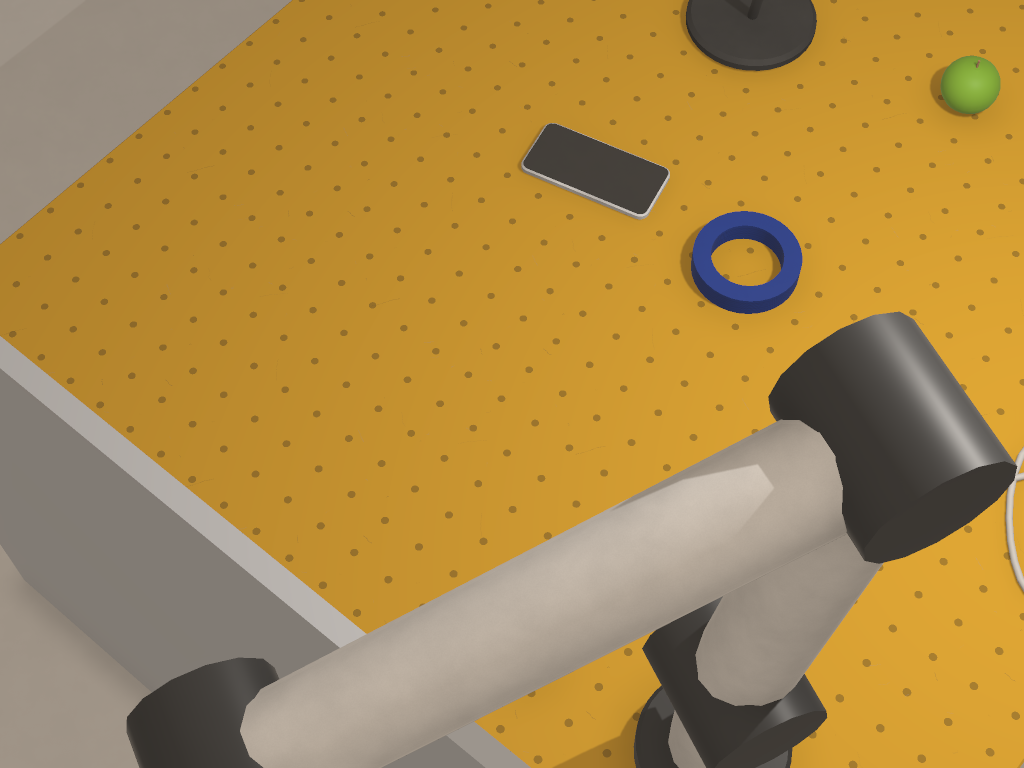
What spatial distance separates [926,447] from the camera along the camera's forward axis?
926 millimetres

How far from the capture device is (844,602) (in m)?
1.091

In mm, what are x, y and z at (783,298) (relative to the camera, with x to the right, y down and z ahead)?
(280, -88, 1678)

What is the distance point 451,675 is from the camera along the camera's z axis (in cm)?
99.5

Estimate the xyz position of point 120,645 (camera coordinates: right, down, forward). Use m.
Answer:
(-0.481, 0.321, 1.996)

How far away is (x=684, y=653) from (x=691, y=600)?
28.6cm

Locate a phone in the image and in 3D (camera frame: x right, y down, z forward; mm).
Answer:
[596,170], at (92, -232, 1764)

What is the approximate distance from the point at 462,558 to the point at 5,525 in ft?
2.217

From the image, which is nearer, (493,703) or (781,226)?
(493,703)

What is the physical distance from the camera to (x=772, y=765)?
140.8 cm

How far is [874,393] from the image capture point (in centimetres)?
94.6

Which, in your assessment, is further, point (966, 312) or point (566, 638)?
point (966, 312)

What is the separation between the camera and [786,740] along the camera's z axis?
4.182 feet

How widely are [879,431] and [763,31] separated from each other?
1010 millimetres

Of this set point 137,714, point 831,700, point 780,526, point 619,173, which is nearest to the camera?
point 780,526

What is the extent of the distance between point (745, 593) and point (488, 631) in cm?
22.9

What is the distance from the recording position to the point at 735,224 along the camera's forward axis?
170.8 centimetres

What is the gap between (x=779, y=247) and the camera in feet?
5.579
